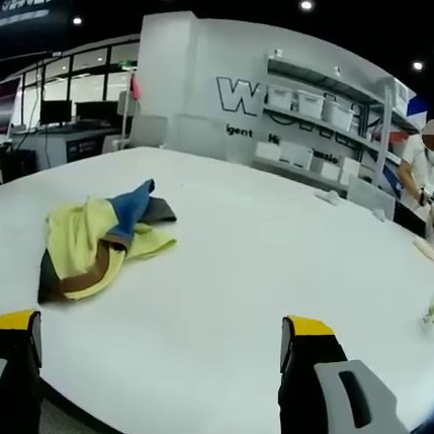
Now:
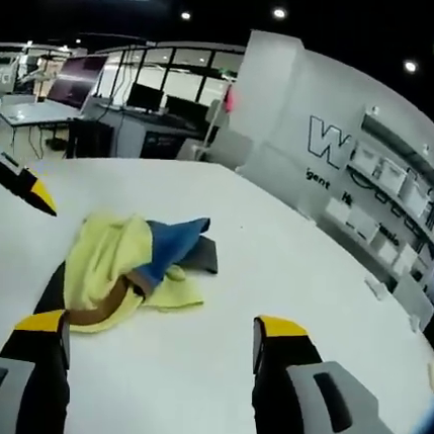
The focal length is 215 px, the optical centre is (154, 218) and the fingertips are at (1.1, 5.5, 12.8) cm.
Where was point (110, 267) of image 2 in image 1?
[88, 238]
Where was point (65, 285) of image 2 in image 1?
[55, 267]
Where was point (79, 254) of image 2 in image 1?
[56, 239]
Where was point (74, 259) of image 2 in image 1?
[54, 244]
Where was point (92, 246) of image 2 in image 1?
[65, 230]
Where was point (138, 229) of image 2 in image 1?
[96, 204]
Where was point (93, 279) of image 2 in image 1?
[78, 252]
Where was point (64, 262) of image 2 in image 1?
[46, 250]
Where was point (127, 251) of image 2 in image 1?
[96, 222]
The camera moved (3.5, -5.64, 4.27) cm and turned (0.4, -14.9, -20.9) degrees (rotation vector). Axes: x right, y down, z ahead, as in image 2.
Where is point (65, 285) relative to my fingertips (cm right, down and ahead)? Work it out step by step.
In image 1: (55, 267)
Lens distortion: too large to triangulate
Depth by eye ≈ 24.7 cm
Right of the camera ≈ -11.3 cm
Down from the camera ≈ 8.5 cm
From the fingertips = (right, down, depth) - fingertips = (-11.3, 8.5, 24.7) - (1.1, 5.5, 12.8) = (-12.4, 3.0, 11.9) cm
Between the fingers? no
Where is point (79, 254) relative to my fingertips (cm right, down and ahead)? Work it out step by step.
In image 1: (56, 239)
Lens distortion: too large to triangulate
Depth by eye ≈ 28.7 cm
Right of the camera ≈ -10.6 cm
Down from the camera ≈ 5.0 cm
From the fingertips = (right, down, depth) - fingertips = (-10.6, 5.0, 28.7) - (1.1, 5.5, 12.8) = (-11.7, -0.5, 15.9) cm
Between the fingers? no
